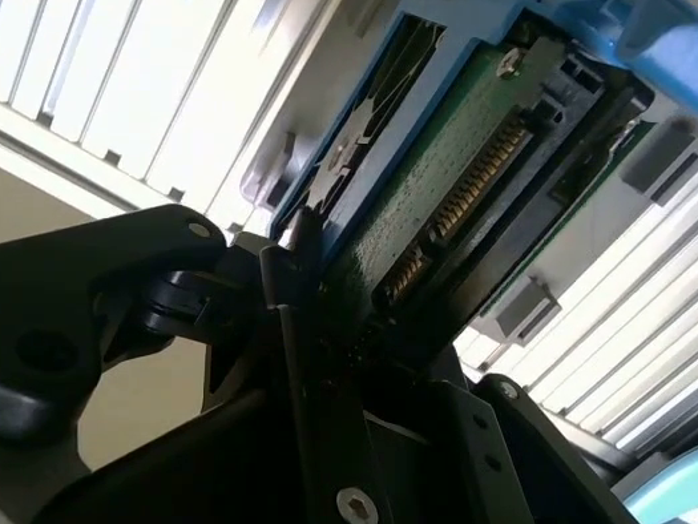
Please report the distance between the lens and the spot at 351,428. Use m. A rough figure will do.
0.08 m

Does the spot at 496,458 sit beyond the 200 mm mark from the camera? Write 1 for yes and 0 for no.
0

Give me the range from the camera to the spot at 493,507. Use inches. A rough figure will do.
3 in

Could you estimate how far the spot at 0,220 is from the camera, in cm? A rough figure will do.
31 cm

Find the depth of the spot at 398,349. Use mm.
112 mm

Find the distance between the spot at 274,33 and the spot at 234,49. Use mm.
22 mm

